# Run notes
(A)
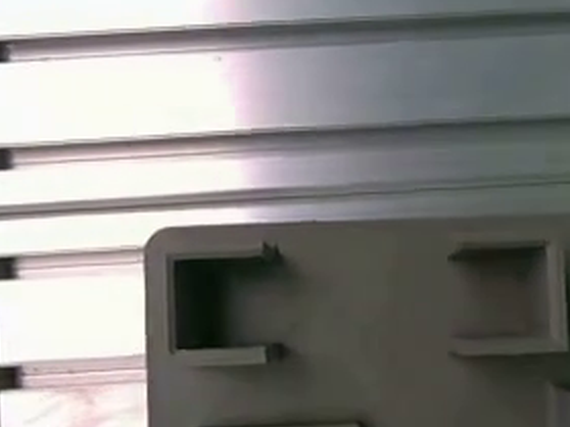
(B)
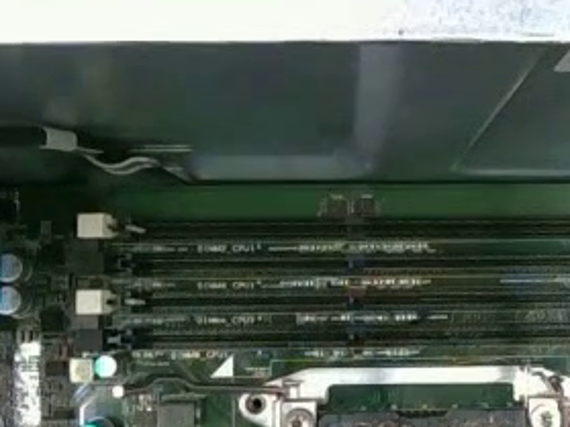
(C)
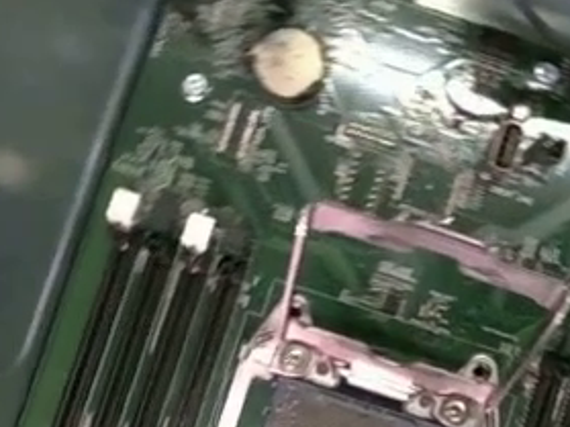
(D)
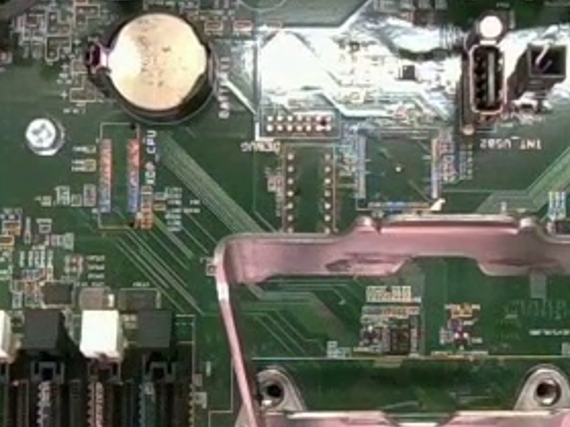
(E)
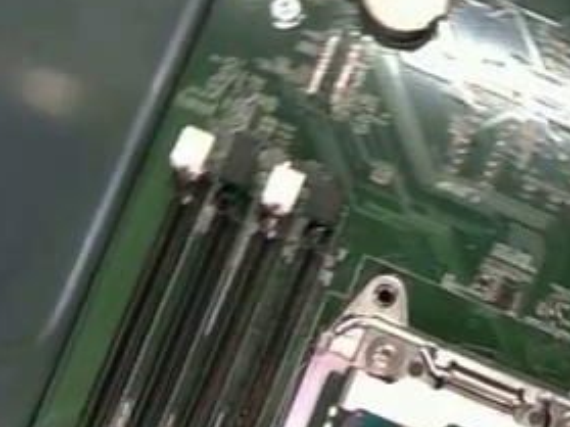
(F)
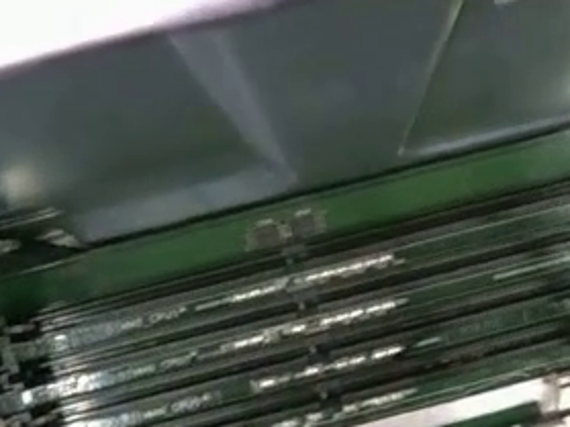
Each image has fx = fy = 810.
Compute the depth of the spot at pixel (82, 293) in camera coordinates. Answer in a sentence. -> The z-distance from the camera to the spot at pixel (82, 293) is 187 mm.
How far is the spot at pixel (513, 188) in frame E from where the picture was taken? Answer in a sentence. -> The range from the camera to the spot at pixel (513, 188) in frame E is 188 mm.
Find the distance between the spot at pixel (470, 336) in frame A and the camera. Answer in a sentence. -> The camera's distance to the spot at pixel (470, 336) in frame A comes out to 279 mm.
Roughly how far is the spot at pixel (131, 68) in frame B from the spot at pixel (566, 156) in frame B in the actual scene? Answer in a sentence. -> The spot at pixel (131, 68) in frame B and the spot at pixel (566, 156) in frame B are 117 mm apart.
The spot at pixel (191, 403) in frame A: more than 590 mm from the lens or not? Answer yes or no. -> no
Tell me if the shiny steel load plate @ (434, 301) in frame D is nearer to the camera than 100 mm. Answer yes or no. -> no
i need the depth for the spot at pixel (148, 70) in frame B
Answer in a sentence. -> The range from the camera to the spot at pixel (148, 70) in frame B is 146 mm.
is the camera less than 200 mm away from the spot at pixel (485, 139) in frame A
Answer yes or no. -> no
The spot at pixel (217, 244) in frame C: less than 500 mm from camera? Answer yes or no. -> yes
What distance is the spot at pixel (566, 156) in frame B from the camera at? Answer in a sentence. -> Looking through the camera, the spot at pixel (566, 156) in frame B is about 207 mm away.
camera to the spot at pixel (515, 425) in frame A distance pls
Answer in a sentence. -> In camera coordinates, the spot at pixel (515, 425) in frame A has a depth of 275 mm.
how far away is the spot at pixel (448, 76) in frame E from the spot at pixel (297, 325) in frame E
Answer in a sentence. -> Between the spot at pixel (297, 325) in frame E and the spot at pixel (448, 76) in frame E, the distance is 69 mm.
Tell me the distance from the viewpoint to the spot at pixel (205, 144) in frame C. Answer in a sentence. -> The estimated depth of the spot at pixel (205, 144) in frame C from the camera is 239 mm.
